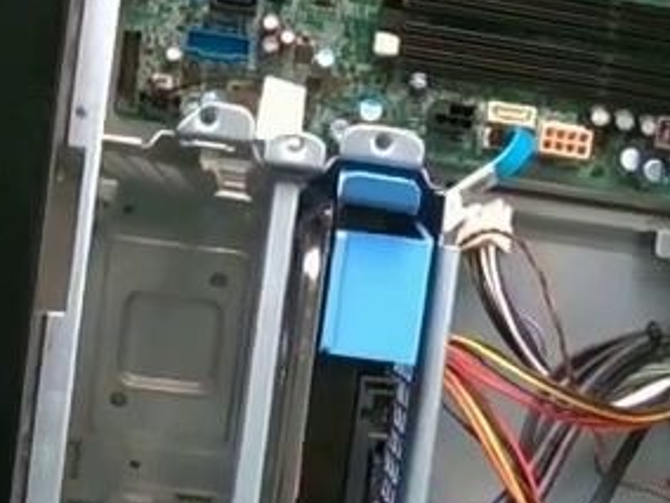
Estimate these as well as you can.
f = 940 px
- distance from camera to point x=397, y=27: 0.331 metres
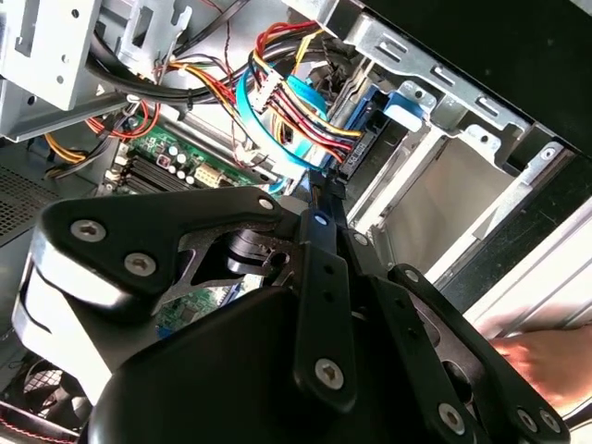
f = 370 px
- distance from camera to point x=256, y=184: 0.342 metres
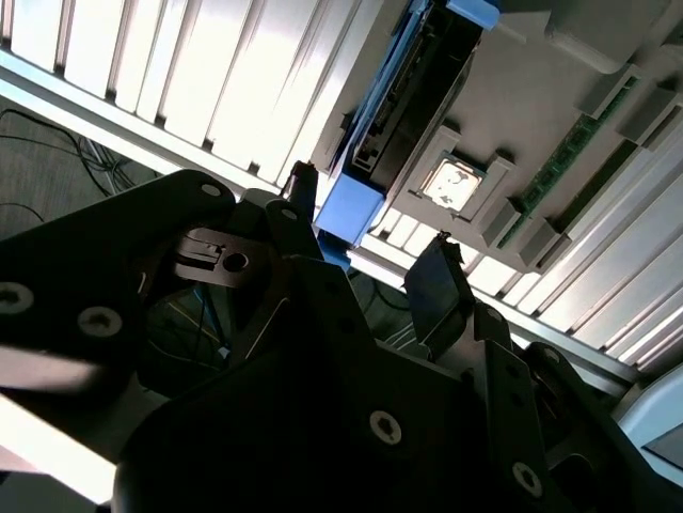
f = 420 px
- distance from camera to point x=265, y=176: 0.337 metres
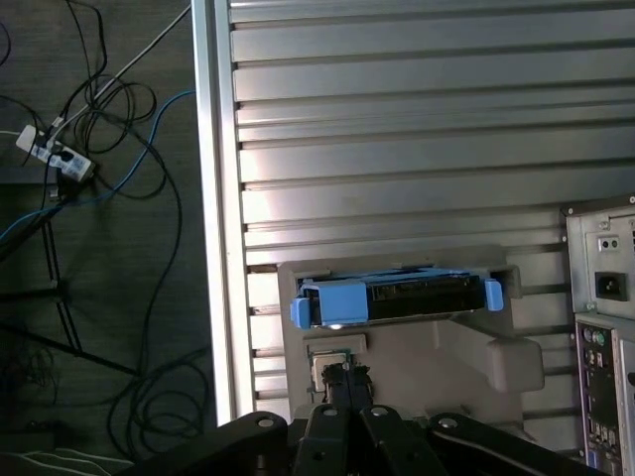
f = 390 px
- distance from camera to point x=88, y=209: 1.193 metres
